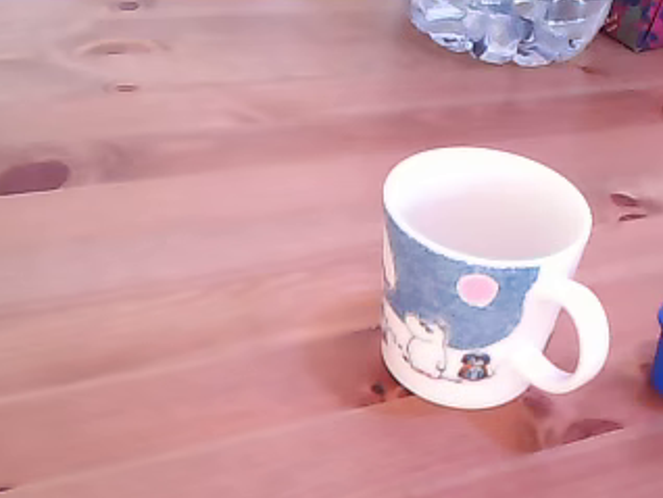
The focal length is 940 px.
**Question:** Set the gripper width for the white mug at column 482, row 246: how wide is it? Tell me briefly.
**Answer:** The real-world width of the white mug at column 482, row 246 is close to 7.3cm.

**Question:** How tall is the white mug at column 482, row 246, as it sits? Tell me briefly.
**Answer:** In this pose, the height of the white mug at column 482, row 246 is 8.0cm.

